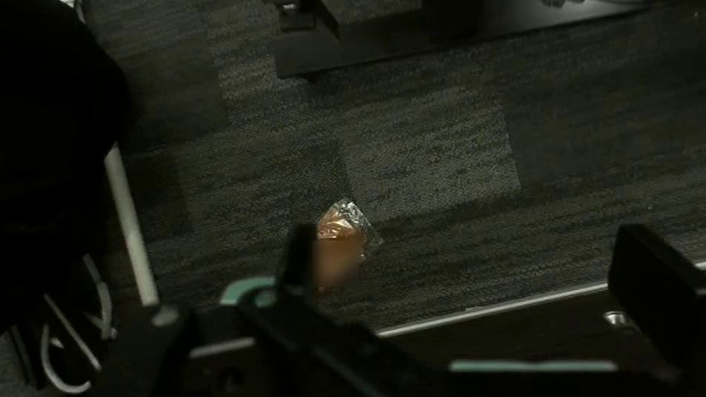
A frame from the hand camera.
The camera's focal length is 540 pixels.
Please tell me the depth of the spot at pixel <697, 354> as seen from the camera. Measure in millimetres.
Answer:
88 millimetres.
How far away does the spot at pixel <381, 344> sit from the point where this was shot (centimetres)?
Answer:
9.1 centimetres.
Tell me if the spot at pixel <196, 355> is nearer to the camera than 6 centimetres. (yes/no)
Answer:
No.
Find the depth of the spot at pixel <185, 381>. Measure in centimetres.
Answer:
10.1 centimetres.
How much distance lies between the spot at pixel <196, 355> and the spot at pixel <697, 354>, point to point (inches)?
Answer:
3.6 inches.
